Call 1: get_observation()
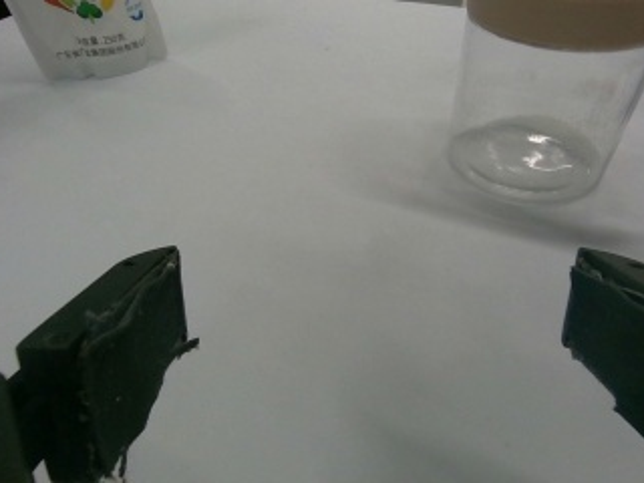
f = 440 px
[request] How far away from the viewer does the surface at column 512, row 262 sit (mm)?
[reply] About 187 mm from the camera.
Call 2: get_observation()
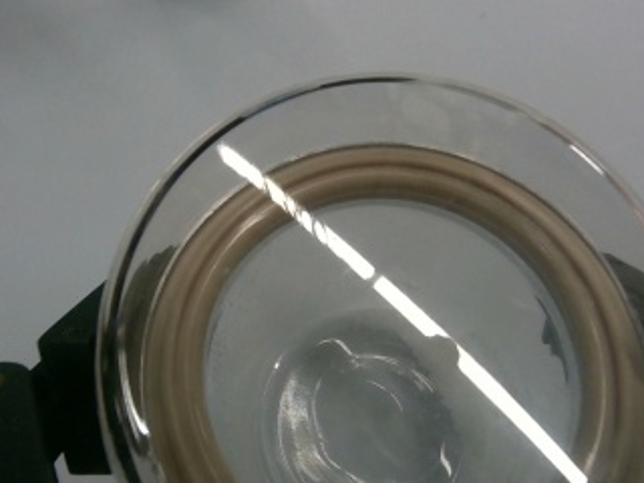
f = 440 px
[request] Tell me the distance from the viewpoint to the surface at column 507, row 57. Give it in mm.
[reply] 250 mm.
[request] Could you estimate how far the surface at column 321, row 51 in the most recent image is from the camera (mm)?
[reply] The depth is 257 mm.
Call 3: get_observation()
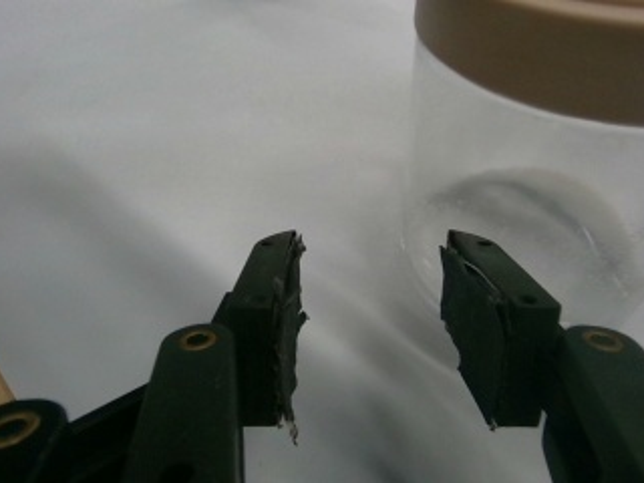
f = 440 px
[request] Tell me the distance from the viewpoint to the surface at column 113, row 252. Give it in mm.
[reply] That's 166 mm.
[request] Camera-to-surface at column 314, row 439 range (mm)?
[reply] Its depth is about 116 mm.
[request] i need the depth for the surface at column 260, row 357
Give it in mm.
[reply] Looks like 74 mm.
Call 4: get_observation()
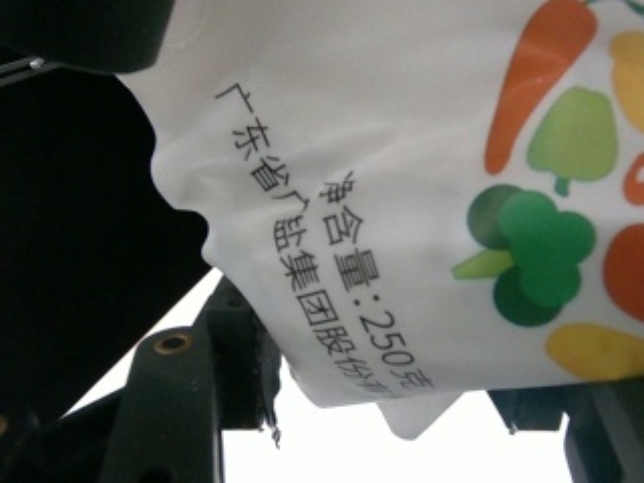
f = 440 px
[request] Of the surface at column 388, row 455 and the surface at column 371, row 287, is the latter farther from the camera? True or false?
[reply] false
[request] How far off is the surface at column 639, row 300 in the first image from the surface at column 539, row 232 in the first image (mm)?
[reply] Straight line: 135 mm.
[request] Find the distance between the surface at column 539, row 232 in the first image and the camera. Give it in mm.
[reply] 198 mm from the camera.
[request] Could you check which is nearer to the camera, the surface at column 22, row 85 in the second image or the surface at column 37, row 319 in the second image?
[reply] The surface at column 37, row 319 in the second image is closer.
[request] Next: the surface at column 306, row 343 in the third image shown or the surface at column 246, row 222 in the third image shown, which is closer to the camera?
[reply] The surface at column 306, row 343 in the third image shown is nearer.
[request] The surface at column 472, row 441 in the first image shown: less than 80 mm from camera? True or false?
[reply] false
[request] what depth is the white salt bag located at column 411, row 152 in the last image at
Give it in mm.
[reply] It's about 62 mm away.
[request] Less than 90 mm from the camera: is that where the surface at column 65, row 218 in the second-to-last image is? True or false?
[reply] false
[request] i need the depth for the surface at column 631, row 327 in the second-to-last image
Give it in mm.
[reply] The surface at column 631, row 327 in the second-to-last image sits about 130 mm away.
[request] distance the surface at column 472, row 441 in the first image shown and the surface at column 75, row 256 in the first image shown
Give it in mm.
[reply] Straight line: 186 mm.
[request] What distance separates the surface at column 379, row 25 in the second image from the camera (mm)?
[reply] It's about 267 mm away.
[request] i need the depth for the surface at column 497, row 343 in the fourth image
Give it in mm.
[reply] Approximately 63 mm.
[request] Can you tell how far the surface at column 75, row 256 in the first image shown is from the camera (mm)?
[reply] Its depth is about 208 mm.
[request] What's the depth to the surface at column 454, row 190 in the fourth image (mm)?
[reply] Its depth is about 59 mm.
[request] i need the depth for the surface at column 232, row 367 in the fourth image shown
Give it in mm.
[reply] The surface at column 232, row 367 in the fourth image shown sits about 82 mm away.
